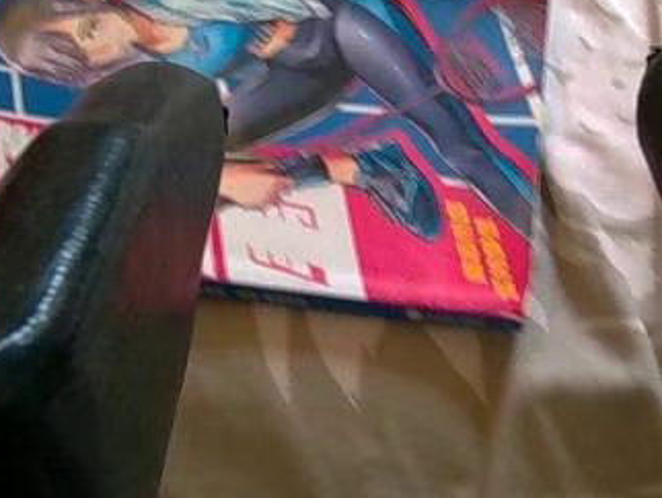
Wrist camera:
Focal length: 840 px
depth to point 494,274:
26.5 centimetres
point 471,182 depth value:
27.9 centimetres
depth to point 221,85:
30.4 centimetres
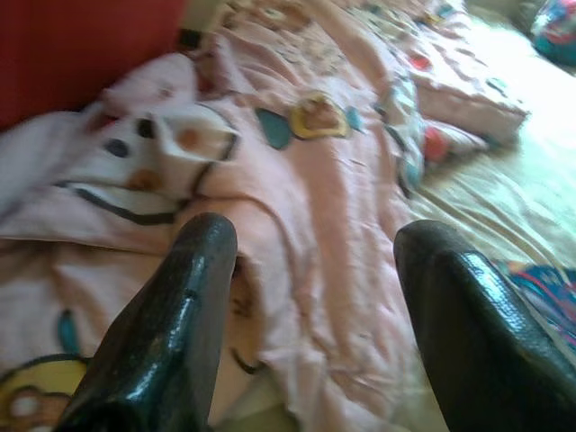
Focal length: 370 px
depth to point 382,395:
28.9 centimetres
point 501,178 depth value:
56.6 centimetres
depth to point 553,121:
77.3 centimetres
